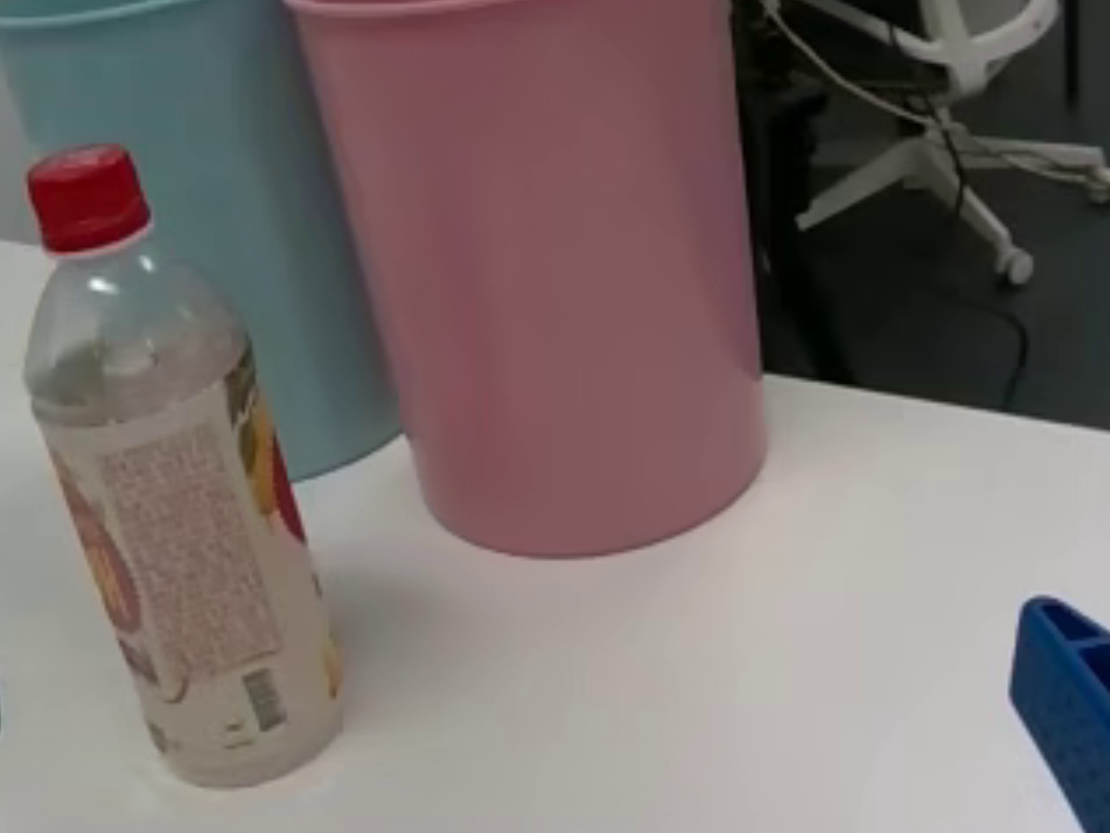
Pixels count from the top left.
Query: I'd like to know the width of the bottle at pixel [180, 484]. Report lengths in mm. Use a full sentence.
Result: The bottle at pixel [180, 484] measures 66 millimeters across.
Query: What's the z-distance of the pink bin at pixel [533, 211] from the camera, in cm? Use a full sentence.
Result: Along the camera's viewing axis, the pink bin at pixel [533, 211] is 46.4 centimeters out.
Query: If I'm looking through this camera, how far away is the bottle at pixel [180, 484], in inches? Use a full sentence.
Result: The bottle at pixel [180, 484] is at a depth of 15.9 inches.
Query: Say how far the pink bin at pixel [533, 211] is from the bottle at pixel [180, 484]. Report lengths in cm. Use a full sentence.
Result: A string stretched from the pink bin at pixel [533, 211] to the bottle at pixel [180, 484] would measure 14.7 centimeters.
